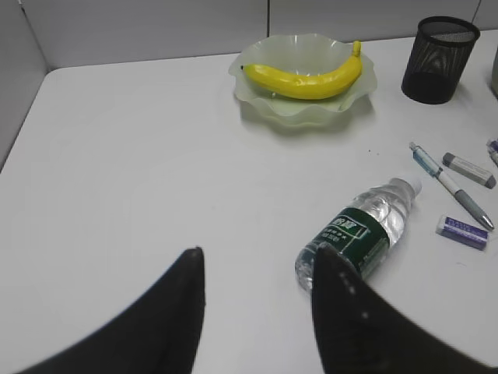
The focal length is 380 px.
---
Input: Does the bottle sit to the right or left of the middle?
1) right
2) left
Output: 1
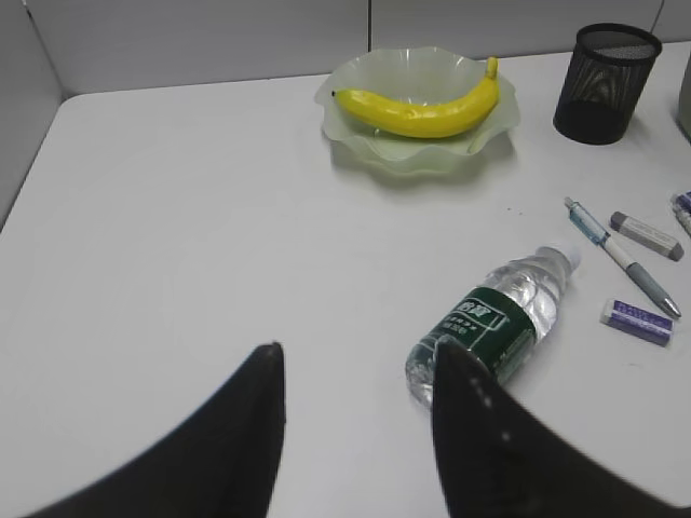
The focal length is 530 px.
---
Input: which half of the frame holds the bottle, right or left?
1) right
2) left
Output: 1
